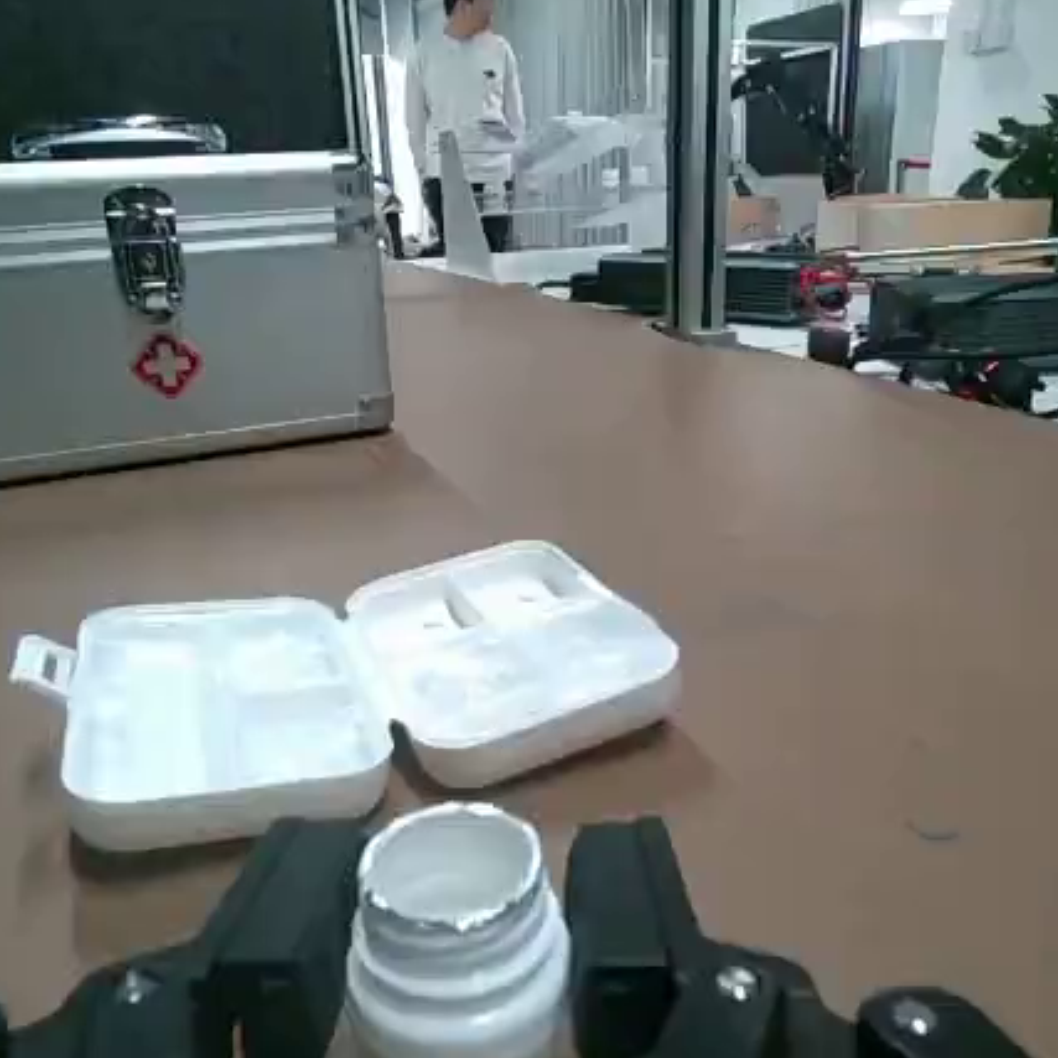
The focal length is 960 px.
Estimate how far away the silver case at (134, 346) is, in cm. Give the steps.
Real size ≈ 15.3 cm
Endpoints: (110, 160), (149, 460)
Size in pixels = sqrt((149 - 110)^2 + (460 - 160)^2) = 303 px
Distance from the camera = focal length * real size / size in pixels = 960 * 15.3 / 303 = 48.5 cm
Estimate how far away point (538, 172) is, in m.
1.407
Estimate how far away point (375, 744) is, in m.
0.235
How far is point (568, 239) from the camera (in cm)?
153.0
